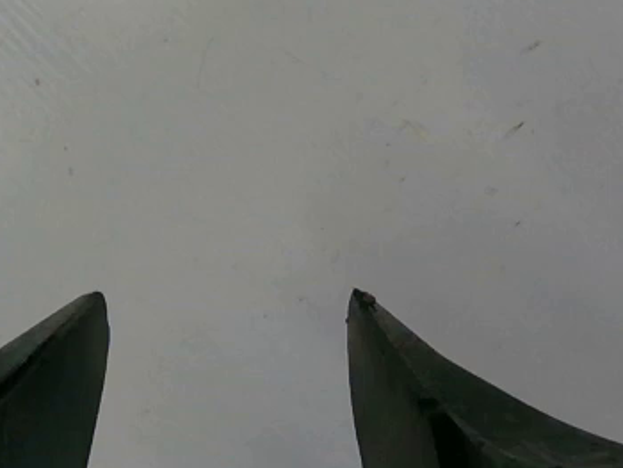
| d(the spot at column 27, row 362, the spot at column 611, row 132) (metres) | 0.30 |
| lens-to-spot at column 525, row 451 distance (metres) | 0.07 |
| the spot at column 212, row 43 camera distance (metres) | 0.29 |
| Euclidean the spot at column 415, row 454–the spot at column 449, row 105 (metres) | 0.25 |
